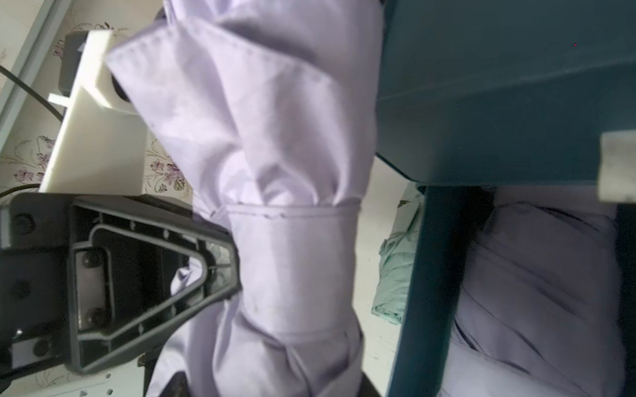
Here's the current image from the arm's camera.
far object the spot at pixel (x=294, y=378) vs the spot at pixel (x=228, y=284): The spot at pixel (x=228, y=284).
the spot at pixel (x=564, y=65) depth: 0.10 m.
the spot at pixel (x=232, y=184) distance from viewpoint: 0.07 m.
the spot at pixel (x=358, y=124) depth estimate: 0.07 m.
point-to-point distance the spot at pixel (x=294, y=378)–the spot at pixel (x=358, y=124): 0.05 m.
